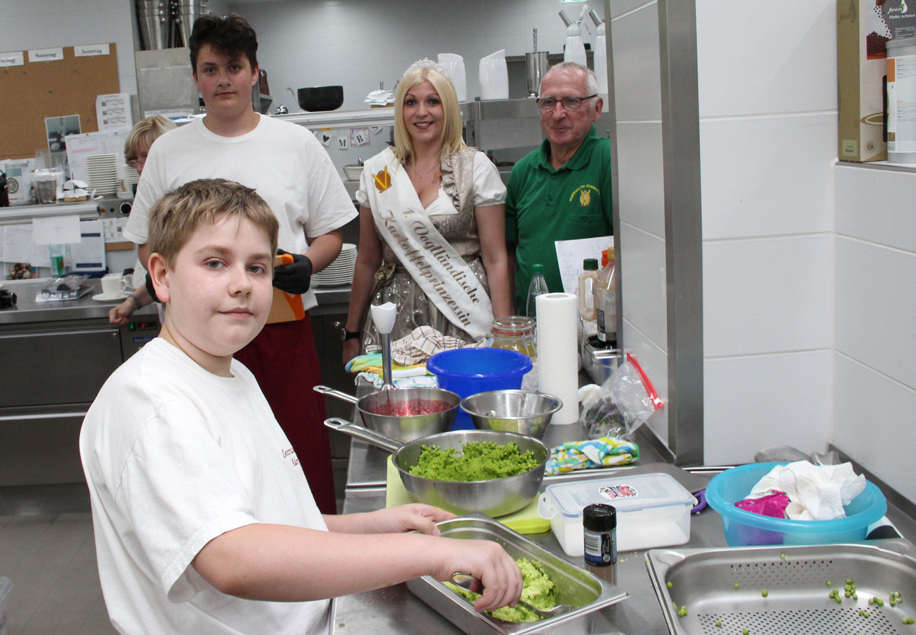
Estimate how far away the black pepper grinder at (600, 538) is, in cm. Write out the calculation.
Endpoints: (599, 503), (600, 578)
Real span: about 9.8 cm
Apparent span = sqrt((600 - 599)^2 + (578 - 503)^2) = 75 px
Focal length: about 770 px
Distance from the camera = focal length * real span / apparent span = 770 * 9.8 / 75 = 100.6 cm
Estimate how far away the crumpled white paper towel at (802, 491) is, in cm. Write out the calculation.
Endpoints: (751, 490), (863, 490)
Real span: about 16.1 cm
Apparent span = 863 - 751 = 112 px
Distance from the camera = focal length * real span / apparent span = 770 * 16.1 / 112 = 110.7 cm
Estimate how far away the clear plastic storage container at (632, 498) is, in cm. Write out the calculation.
Endpoints: (541, 515), (696, 499)
Real span: about 23.5 cm
Apparent span = sqrt((696 - 541)^2 + (515 - 499)^2) = 156 px
Distance from the camera = focal length * real span / apparent span = 770 * 23.5 / 156 = 116.0 cm
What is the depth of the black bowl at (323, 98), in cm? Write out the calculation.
Endpoints: (297, 100), (343, 97)
Real span: about 21.7 cm
Apparent span = sqrt((343 - 297)^2 + (100 - 97)^2) = 46 px
Distance from the camera = focal length * real span / apparent span = 770 * 21.7 / 46 = 363.2 cm
